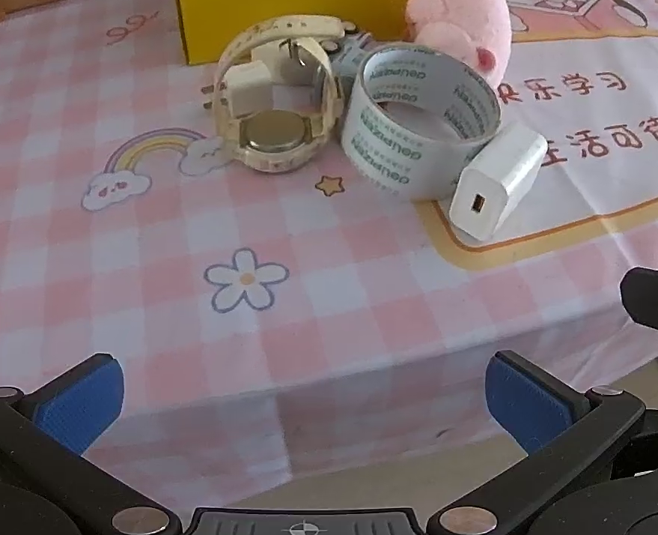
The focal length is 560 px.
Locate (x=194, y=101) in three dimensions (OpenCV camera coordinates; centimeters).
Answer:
(-8.9, -10.9, 35.2)

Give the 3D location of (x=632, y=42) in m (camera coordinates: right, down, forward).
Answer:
(0.286, -0.202, 0.433)

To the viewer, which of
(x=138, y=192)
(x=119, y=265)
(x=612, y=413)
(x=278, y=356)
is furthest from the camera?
(x=138, y=192)

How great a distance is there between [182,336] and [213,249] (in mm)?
51

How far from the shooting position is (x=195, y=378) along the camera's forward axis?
0.770ft

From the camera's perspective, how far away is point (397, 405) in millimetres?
262

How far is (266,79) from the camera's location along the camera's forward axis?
329 millimetres

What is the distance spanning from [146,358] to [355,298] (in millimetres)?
100

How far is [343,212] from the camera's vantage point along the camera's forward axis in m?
0.294

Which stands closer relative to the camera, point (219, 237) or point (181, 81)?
point (219, 237)

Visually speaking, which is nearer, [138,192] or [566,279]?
[566,279]

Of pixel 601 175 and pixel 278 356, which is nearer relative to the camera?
pixel 278 356

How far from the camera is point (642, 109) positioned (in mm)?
367

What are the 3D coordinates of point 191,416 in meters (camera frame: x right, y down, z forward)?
(-0.059, 0.065, 0.232)

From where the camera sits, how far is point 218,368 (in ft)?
0.782

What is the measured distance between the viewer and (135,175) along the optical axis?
1.015ft

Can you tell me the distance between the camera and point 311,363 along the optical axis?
0.792 ft

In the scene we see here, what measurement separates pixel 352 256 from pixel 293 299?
0.039 metres

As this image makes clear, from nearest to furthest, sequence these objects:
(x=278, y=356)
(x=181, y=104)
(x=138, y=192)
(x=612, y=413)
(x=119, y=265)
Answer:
1. (x=612, y=413)
2. (x=278, y=356)
3. (x=119, y=265)
4. (x=138, y=192)
5. (x=181, y=104)

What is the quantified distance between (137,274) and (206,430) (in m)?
0.085

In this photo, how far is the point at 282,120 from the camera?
0.316 metres

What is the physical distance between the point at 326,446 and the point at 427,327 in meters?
0.079

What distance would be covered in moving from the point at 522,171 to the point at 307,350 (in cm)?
13.3
